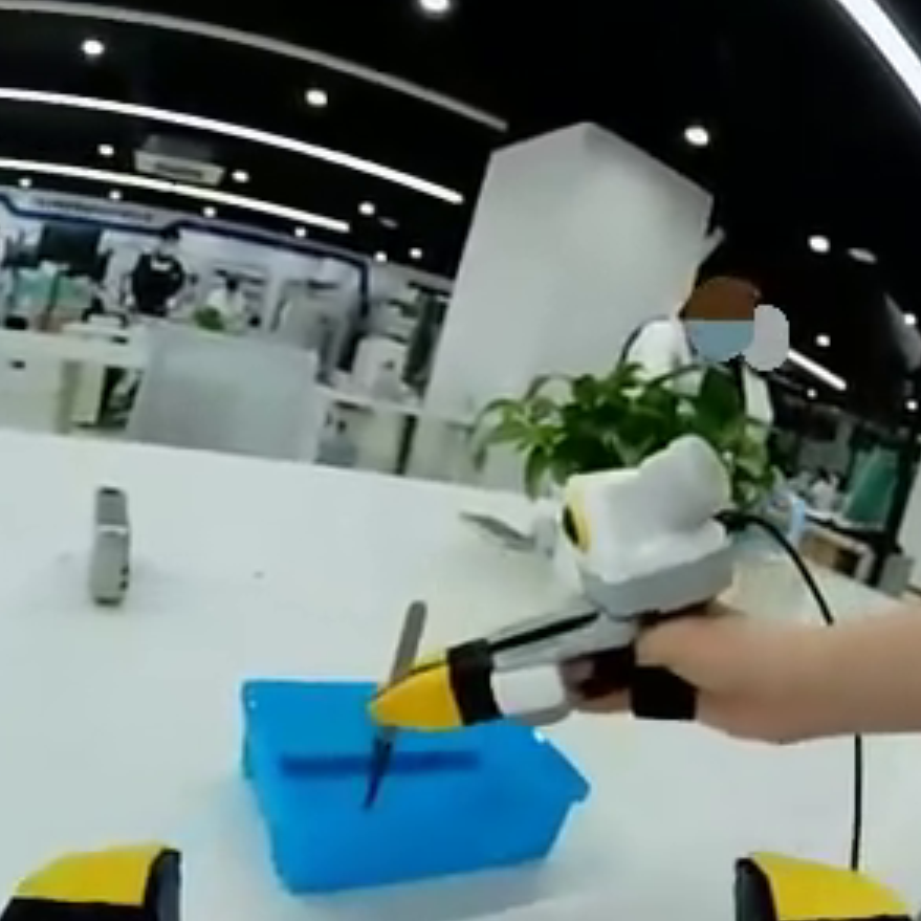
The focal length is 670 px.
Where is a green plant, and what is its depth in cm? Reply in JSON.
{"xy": [576, 425], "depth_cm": 81.9}
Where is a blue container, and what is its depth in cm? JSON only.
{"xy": [501, 821], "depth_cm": 31.4}
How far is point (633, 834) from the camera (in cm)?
38.8
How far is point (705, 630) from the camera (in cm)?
28.4
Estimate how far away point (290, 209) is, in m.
4.67
